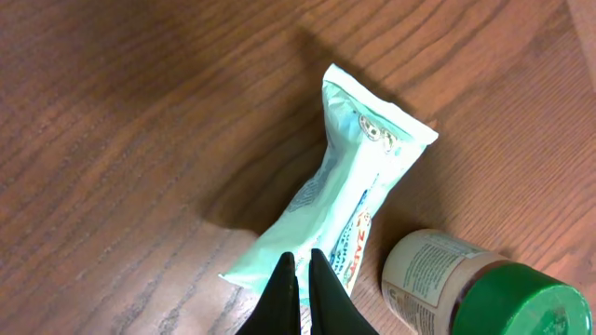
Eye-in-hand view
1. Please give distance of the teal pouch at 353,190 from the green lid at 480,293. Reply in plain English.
My estimate is 80mm.
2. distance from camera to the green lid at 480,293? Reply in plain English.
Maybe 143mm.
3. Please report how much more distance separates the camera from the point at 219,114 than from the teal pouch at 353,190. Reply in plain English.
The point at 219,114 is farther by 25mm.
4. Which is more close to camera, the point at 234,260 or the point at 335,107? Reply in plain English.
That would be the point at 335,107.
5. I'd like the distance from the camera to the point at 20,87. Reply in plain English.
About 133mm from the camera.
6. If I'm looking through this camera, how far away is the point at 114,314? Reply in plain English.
The camera is 157mm from the point at 114,314.
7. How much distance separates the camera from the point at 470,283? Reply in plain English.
Maybe 149mm.
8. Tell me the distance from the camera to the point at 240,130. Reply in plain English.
Its depth is about 166mm.
